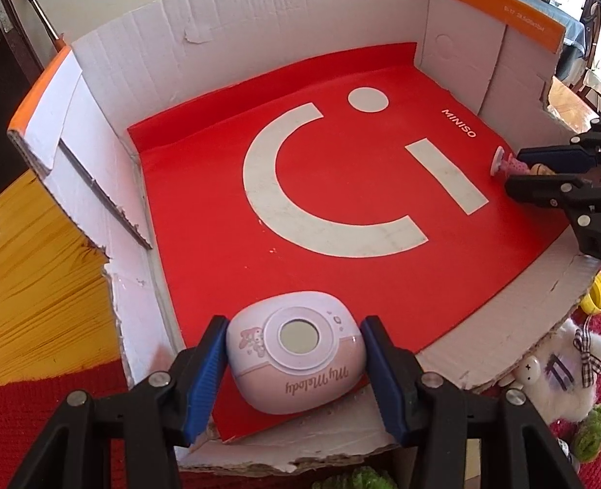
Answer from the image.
The spot at pixel column 126, row 191 sits 15 centimeters from the camera.
From where the picture was taken, the spot at pixel column 392, row 22 is about 19 centimeters away.
The nearer to the camera, of the spot at pixel column 490, row 310 and the low cardboard box @ column 294, row 7, is the spot at pixel column 490, row 310.
The direct distance between the low cardboard box @ column 294, row 7 and the spot at pixel column 392, row 22 works out to 9 centimeters.
The distance from the camera to the figurine @ column 514, row 164 comes out to 15 centimeters.
The distance from the camera to the spot at pixel column 178, row 113 comes out to 18 centimeters.
The picture puts the spot at pixel column 236, row 471 at a depth of 7 centimeters.
